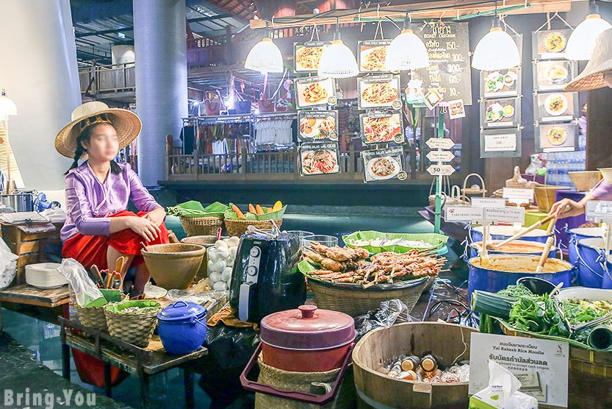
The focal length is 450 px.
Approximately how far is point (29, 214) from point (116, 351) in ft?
7.38

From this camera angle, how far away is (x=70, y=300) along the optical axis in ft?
8.40

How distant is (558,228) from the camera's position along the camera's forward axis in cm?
385

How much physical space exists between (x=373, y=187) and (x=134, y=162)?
10.8 metres

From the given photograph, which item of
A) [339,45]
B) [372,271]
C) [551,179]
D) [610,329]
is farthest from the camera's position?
[551,179]

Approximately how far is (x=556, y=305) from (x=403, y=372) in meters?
0.60

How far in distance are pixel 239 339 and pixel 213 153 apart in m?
12.1

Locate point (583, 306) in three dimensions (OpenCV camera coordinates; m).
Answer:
(0.98, 0.36, 1.58)

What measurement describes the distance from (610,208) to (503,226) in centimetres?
104

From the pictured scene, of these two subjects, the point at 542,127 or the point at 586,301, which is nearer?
the point at 586,301

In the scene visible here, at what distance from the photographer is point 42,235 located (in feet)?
12.4

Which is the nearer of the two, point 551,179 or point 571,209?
point 571,209

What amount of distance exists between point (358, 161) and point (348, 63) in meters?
5.90

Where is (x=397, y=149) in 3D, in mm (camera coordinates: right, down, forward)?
(1071, -643, 5272)

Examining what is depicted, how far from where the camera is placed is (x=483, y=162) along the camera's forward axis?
8195 mm

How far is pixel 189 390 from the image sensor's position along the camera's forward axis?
7.76 ft

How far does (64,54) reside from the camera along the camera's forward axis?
6.73m

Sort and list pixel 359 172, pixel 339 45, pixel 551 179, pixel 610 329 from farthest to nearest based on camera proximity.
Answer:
pixel 359 172 → pixel 551 179 → pixel 339 45 → pixel 610 329

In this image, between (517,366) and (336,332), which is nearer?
(517,366)

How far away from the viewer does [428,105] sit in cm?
523

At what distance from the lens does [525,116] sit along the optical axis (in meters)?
7.62

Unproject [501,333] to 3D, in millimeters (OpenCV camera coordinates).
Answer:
(658, 434, 1514)

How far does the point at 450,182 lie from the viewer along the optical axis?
1000cm
